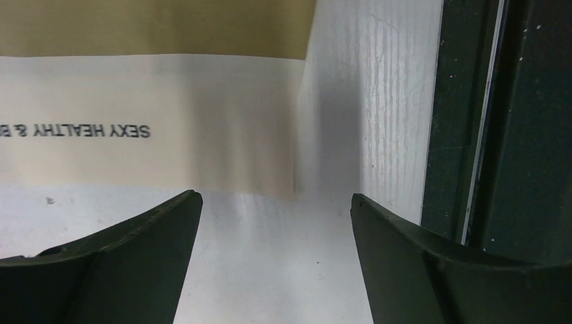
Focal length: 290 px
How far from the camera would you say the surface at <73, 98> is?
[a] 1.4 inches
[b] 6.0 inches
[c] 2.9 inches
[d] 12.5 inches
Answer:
b
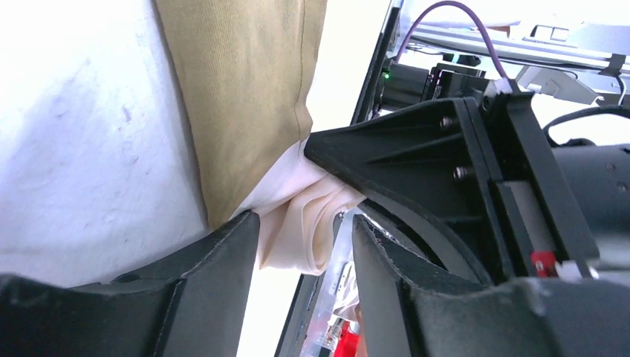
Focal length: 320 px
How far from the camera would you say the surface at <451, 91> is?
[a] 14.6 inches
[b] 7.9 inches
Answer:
a
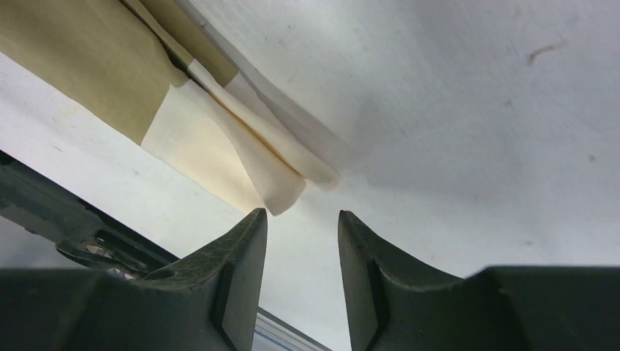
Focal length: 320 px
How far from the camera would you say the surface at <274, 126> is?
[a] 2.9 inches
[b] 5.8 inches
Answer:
b
